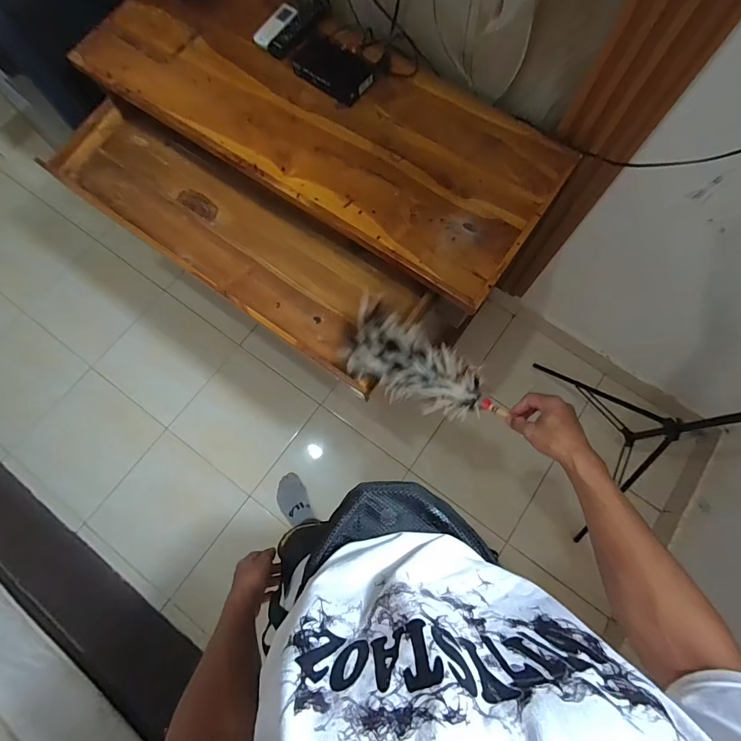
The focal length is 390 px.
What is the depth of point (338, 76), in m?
0.89
